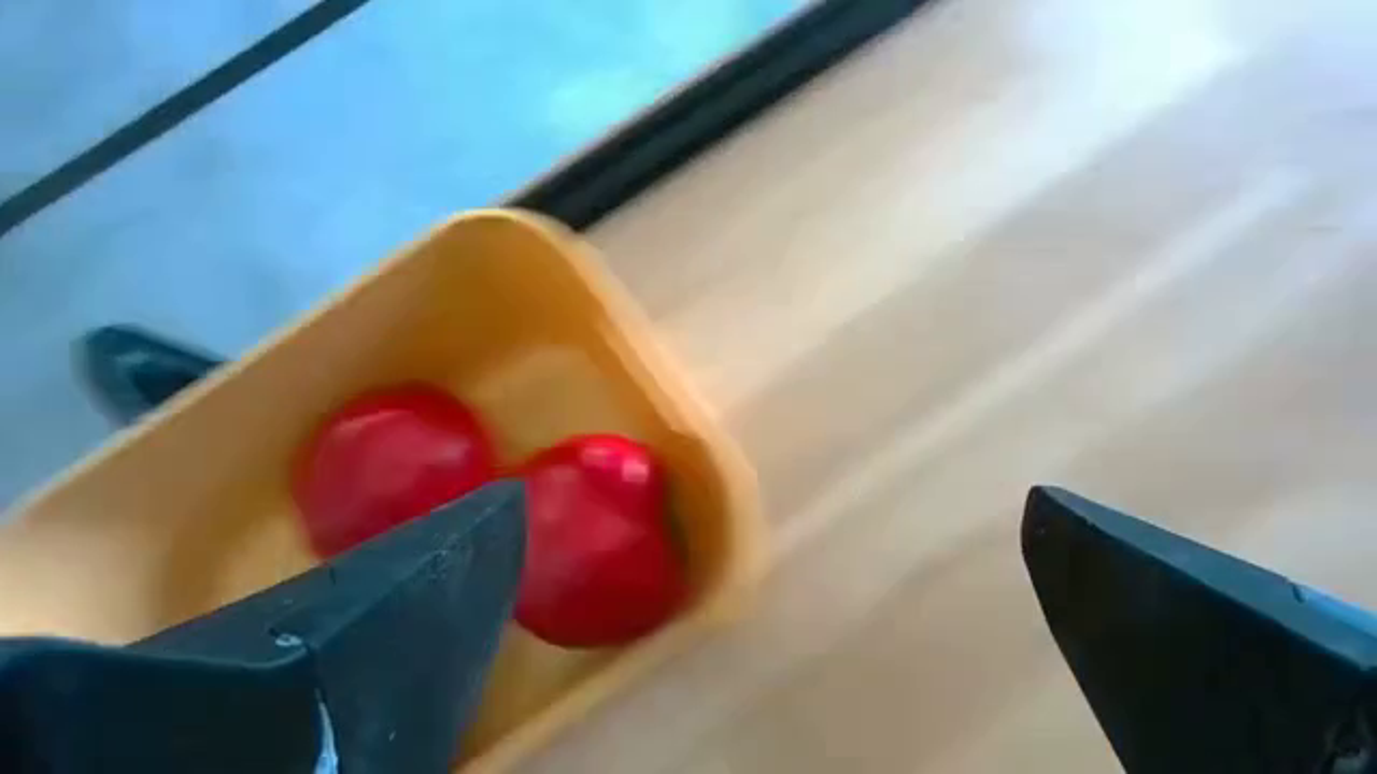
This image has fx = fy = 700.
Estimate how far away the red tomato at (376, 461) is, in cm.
22.5
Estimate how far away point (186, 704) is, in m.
0.048
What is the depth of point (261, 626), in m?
0.061
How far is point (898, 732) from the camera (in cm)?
23.7
